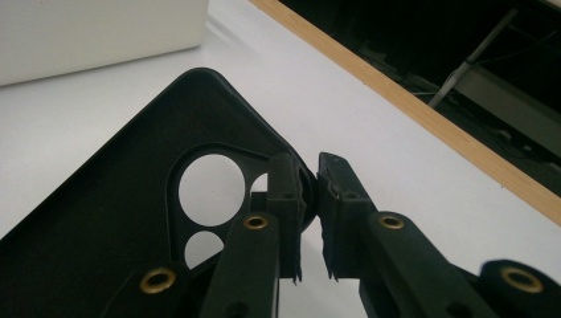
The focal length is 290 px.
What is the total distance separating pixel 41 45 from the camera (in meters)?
0.213

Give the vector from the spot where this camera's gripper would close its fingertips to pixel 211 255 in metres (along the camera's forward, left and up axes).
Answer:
(0.070, 0.052, -0.054)

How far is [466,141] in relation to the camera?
1.293 ft

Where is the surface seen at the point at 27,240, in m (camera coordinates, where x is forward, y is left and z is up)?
(0.092, 0.081, -0.026)

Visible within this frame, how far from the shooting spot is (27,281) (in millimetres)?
89

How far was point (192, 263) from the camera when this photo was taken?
176mm

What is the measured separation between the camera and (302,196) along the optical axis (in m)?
0.093

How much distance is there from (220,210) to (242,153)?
124 mm

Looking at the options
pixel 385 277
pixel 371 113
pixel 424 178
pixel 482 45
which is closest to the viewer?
pixel 385 277

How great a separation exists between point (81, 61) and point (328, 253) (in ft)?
0.873

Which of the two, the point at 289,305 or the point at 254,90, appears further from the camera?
the point at 254,90

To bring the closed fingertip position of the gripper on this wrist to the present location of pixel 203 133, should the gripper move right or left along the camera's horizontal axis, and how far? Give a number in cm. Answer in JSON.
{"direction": "left", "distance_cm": 3.5}

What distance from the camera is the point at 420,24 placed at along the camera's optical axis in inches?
68.23

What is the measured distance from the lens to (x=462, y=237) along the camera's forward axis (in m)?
0.258

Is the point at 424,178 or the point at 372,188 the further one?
the point at 424,178

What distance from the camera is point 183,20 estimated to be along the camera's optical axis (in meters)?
0.280

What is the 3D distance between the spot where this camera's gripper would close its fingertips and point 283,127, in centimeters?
17.3

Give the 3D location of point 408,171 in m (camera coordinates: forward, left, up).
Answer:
(0.294, -0.131, -0.013)

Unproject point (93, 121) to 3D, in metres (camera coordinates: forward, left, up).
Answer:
(0.225, 0.147, 0.030)

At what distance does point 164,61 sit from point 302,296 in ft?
0.834

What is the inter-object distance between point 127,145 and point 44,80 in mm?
210

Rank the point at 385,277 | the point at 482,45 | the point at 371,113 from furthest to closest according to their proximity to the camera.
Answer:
the point at 482,45 > the point at 371,113 > the point at 385,277

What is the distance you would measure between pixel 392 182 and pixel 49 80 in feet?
1.033

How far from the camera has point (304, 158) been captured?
0.264 meters

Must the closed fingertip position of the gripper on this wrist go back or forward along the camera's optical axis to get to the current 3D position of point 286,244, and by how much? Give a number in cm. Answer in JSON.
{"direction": "back", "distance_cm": 3.7}

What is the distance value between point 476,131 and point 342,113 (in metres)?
1.796
